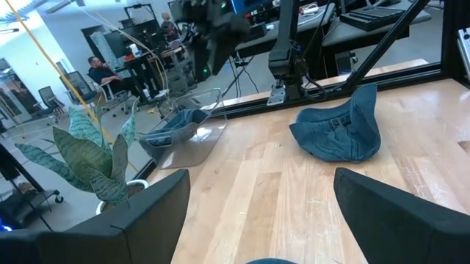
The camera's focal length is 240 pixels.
Query: Which side edge of the frame is the potted plant farthest from: left or right?
Result: right
Query: Where would you grab the potted plant, its right or left side, to pull it out toward the nearest side edge of the image?
Result: left
